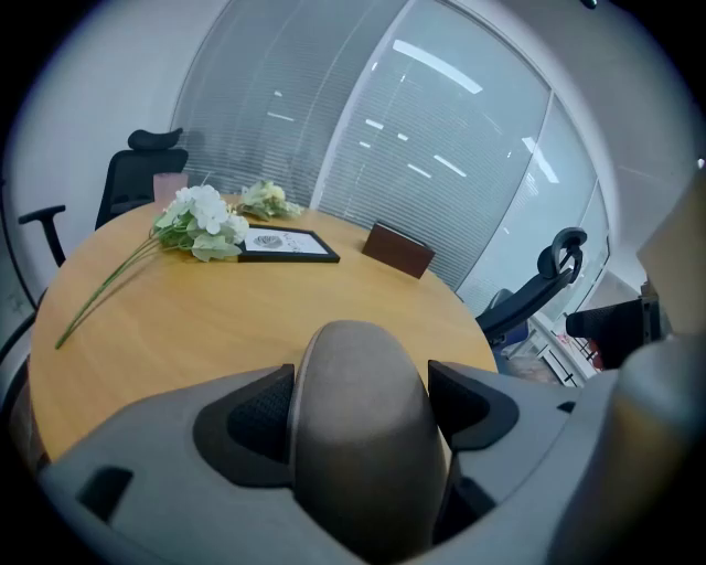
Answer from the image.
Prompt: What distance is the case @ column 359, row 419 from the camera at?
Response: About 5.8 cm.

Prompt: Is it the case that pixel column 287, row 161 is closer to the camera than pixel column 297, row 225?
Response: No.

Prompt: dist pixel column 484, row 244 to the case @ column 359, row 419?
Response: About 123.7 cm.

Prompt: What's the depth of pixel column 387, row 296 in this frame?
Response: About 32.4 cm.

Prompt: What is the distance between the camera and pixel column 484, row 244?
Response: About 92.3 cm.

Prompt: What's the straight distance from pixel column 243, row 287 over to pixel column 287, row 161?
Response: About 79.7 cm.

